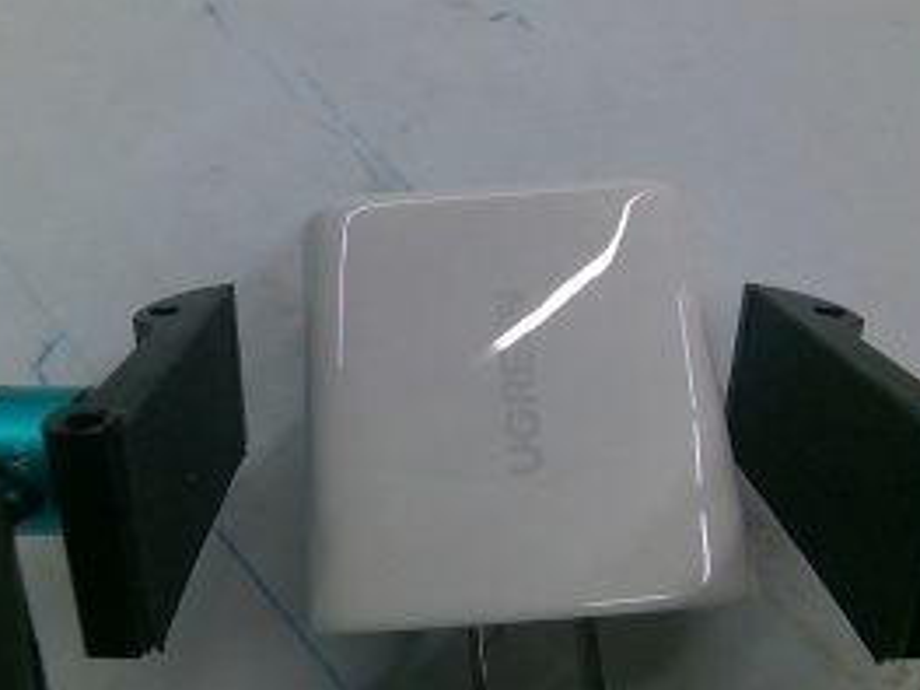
In camera coordinates, the white worktop has a depth of 12.8 cm.
The span of the white charger from edge to edge is 4.3 cm.
From where the picture was taken, the white charger is about 8.0 cm away.
The white charger located at (519, 411) and the white worktop located at (767, 68) sit about 8.6 cm from each other.
